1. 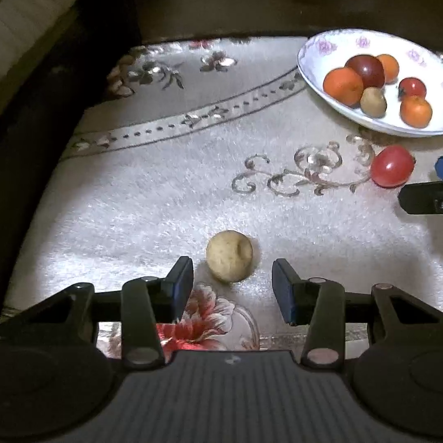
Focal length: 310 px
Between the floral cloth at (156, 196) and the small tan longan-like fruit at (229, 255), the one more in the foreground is the small tan longan-like fruit.
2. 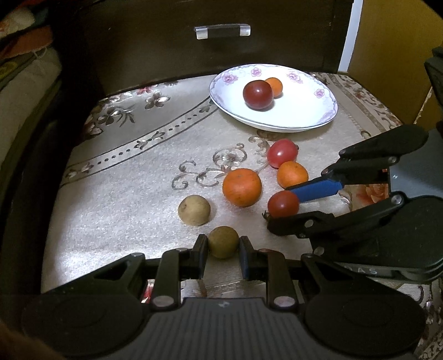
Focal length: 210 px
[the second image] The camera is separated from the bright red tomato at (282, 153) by 20 cm.
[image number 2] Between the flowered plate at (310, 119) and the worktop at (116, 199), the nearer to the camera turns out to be the worktop.
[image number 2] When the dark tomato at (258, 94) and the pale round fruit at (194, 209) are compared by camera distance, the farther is the dark tomato.
